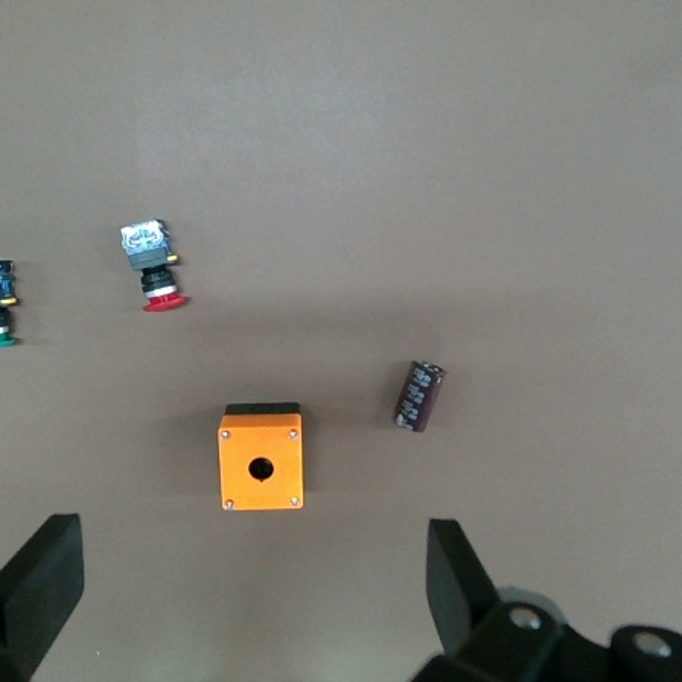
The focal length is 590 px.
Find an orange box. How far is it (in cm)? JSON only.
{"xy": [259, 434], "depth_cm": 51.2}
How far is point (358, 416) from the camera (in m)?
0.57
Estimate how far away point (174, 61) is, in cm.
50.3
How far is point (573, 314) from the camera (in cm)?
55.7
